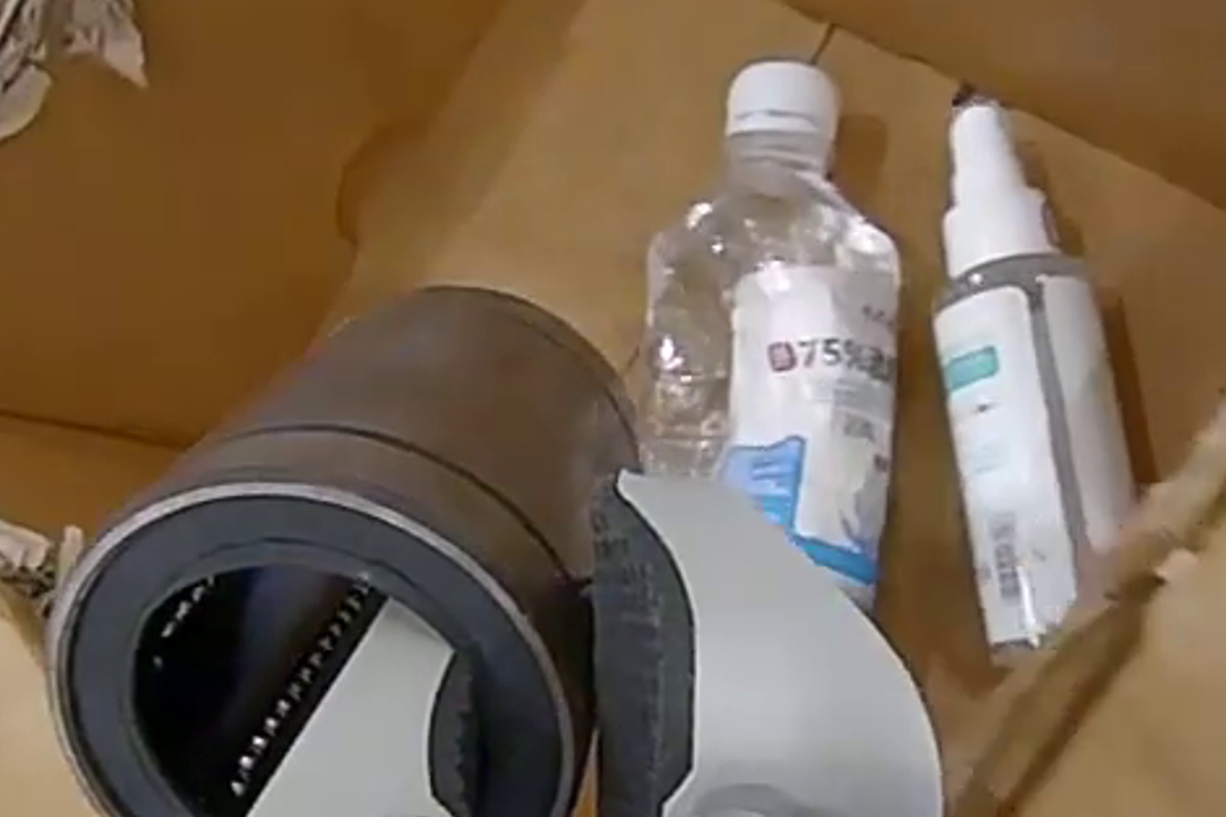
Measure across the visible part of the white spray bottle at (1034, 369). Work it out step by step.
Actual span ≈ 3.9 cm
Edge pixels: (942, 386), (1106, 357)
Apparent span = √((1106 - 942)² + (386 - 357)²) = 167 px
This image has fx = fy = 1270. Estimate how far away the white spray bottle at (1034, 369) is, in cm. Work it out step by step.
Distance = focal length × actual span / apparent span = 1270 × 3.9 / 167 = 29.7 cm
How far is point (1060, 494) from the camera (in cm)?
28.7
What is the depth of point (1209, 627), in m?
0.165
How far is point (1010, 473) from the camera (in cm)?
29.2
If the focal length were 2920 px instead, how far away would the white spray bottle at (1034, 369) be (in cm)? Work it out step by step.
Distance = focal length × actual span / apparent span = 2920 × 3.9 / 167 = 68.2 cm
